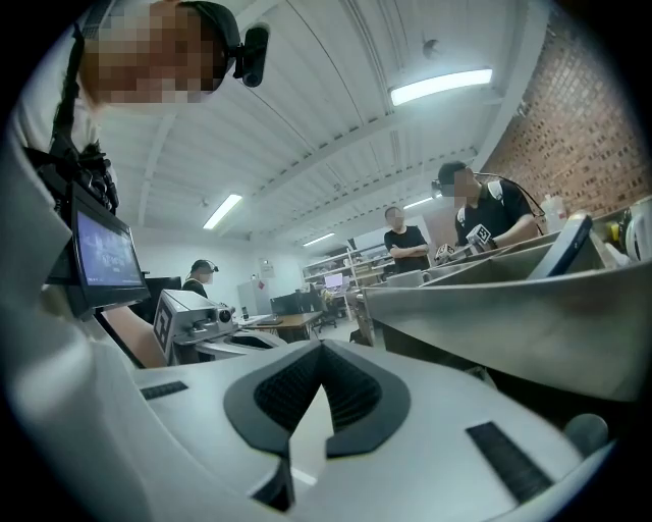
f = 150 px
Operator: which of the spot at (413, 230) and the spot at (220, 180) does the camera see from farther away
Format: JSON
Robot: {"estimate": "spot at (220, 180)"}
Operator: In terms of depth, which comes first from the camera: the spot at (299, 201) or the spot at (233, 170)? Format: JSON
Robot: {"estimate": "spot at (233, 170)"}
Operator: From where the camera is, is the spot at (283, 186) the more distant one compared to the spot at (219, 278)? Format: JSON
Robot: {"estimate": false}
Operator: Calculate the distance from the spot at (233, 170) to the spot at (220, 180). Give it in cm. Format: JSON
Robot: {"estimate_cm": 27}
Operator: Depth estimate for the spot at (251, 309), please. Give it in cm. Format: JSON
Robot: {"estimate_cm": 286}
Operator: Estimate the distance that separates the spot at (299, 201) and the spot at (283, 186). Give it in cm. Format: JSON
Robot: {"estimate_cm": 65}
